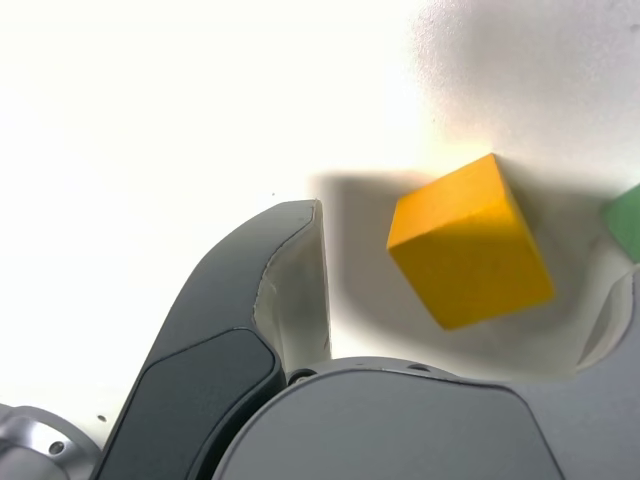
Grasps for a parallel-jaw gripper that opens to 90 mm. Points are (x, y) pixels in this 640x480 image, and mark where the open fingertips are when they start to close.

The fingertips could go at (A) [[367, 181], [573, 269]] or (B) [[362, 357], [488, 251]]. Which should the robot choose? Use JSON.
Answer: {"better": "A", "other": "finger_hits_object"}

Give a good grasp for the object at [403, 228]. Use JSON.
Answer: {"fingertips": [[367, 264], [591, 187]]}

